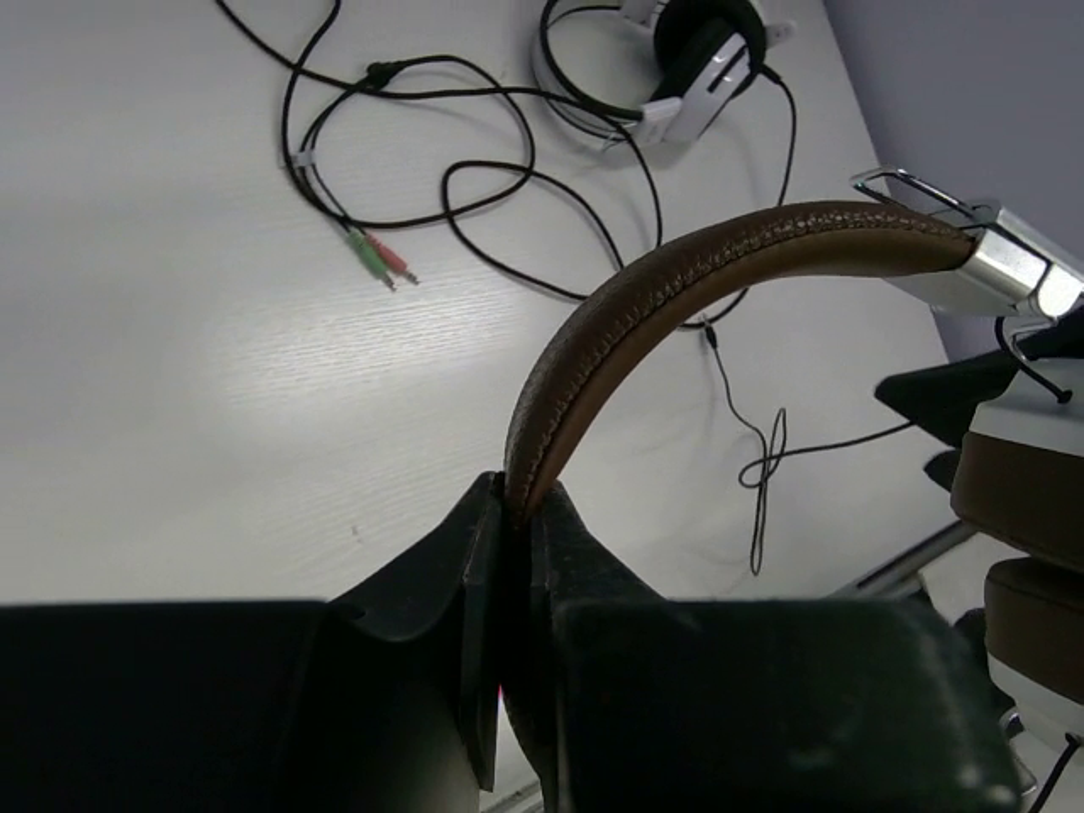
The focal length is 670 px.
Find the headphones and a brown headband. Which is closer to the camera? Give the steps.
Headphones: at (708, 41), depth ≈ 52.0 cm
Brown headband: at (834, 237), depth ≈ 12.0 cm
Compare the depths: 12.0 < 52.0
Closer to the camera: brown headband
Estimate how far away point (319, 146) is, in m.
0.454
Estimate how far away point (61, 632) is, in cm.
3.3
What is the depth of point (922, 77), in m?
0.701
